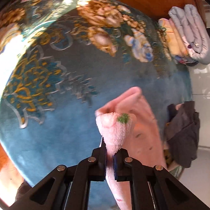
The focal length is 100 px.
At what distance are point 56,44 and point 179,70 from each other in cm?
90.7

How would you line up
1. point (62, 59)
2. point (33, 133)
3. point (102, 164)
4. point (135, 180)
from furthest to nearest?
point (62, 59)
point (33, 133)
point (102, 164)
point (135, 180)

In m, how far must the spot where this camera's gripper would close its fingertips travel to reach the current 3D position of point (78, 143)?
0.122

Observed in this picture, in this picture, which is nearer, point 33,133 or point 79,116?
point 33,133

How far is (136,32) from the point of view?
36.8 cm

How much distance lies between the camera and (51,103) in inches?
7.55

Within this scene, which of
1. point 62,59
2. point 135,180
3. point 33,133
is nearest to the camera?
point 135,180

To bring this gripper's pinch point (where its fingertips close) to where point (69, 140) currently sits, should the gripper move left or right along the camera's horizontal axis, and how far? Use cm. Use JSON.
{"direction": "left", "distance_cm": 8.7}

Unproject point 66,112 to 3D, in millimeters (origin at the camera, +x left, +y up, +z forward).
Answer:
(86, -15, 208)

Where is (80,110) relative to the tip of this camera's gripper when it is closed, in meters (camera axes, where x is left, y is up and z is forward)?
(0.061, 0.034, 0.100)

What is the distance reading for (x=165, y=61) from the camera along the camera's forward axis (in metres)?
0.510

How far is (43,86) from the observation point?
181 mm

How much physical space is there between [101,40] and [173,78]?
0.575 metres

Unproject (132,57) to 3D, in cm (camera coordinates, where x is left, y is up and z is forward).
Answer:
(-10.1, 18.1, 33.8)

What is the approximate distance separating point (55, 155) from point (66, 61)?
0.730 ft

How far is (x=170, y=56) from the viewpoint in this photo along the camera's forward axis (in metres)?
0.577

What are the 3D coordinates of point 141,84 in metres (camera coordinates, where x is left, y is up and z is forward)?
(-0.140, 0.078, 0.356)

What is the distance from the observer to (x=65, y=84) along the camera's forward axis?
20.9cm

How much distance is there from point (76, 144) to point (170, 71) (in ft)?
2.268

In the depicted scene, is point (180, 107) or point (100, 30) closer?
point (100, 30)

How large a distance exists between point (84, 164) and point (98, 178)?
0.052 feet

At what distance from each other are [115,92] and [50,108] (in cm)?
18.0

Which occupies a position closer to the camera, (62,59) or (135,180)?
(135,180)

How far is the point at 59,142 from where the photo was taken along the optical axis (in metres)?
0.193

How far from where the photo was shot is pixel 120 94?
29.4 centimetres

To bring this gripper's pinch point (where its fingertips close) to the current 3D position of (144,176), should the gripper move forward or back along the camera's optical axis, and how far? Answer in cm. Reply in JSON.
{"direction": "back", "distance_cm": 7.7}

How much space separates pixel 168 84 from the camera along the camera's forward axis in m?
0.496
